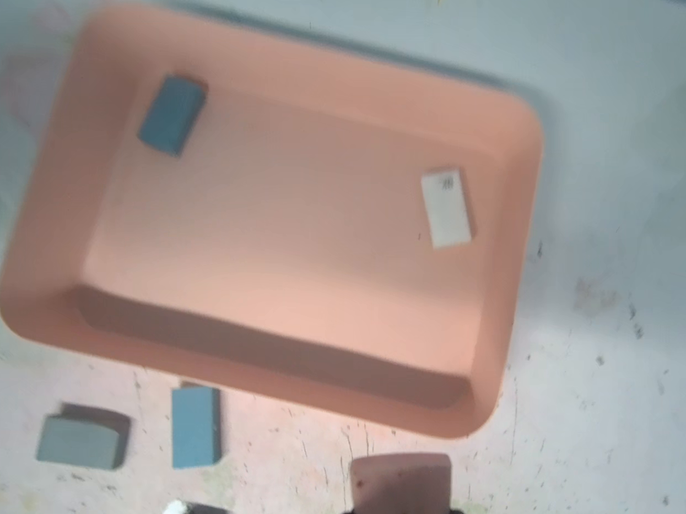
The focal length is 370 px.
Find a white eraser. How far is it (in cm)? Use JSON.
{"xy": [441, 184], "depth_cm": 25.5}
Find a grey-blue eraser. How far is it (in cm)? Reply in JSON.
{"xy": [177, 104], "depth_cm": 24.8}
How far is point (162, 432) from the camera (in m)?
0.235
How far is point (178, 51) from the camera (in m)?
0.251
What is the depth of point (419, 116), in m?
0.259
